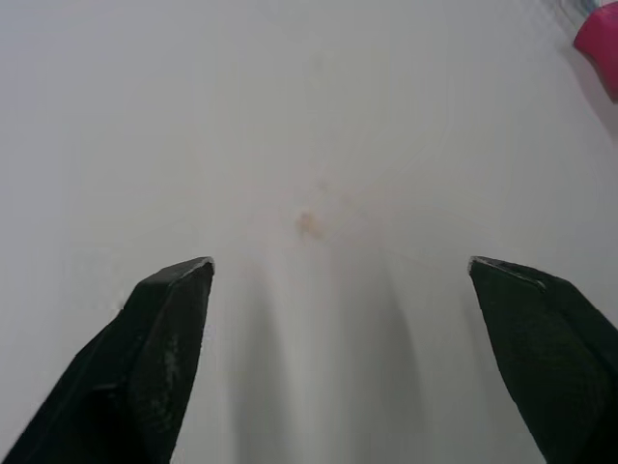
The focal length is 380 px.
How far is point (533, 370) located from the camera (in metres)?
0.07

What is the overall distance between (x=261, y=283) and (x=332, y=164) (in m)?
0.06

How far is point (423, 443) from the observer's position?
0.380ft

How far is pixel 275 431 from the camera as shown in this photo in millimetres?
123

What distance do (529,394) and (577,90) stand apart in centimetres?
14.5

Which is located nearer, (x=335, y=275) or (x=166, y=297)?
(x=166, y=297)

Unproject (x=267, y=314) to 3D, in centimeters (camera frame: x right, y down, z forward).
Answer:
(-1.5, 2.9, 13.7)

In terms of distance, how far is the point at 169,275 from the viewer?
79 mm

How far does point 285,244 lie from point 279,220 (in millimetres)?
10

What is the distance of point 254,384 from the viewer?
129 mm

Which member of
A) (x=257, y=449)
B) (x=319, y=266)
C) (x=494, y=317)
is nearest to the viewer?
(x=494, y=317)

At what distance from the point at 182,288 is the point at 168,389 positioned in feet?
0.06

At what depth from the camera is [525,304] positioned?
0.08 meters

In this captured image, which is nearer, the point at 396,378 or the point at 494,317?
the point at 494,317

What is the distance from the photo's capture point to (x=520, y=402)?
7.8 centimetres

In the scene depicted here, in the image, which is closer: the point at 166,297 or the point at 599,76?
the point at 166,297

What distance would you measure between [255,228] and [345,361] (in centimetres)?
6.0

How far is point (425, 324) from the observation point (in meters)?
0.13

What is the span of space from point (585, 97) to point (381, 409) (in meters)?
0.15

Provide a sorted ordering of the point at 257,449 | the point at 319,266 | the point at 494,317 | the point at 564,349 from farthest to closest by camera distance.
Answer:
the point at 319,266 → the point at 257,449 → the point at 494,317 → the point at 564,349

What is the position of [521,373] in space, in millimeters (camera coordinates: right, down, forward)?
(44, 29, 78)

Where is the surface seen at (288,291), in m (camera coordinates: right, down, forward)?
(-0.008, 0.021, 0.140)

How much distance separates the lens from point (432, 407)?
0.12 m
